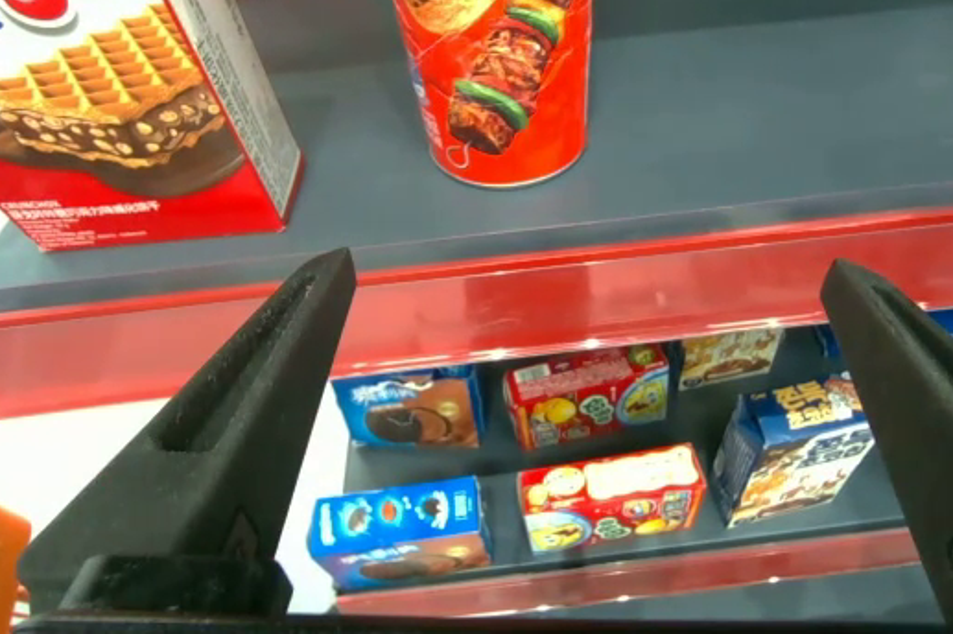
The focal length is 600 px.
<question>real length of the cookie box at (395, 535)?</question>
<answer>0.13 m</answer>
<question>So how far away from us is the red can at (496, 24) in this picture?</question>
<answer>0.18 m</answer>
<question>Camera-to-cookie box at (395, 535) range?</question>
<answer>0.45 m</answer>
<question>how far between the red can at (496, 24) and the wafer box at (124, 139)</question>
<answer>0.12 m</answer>
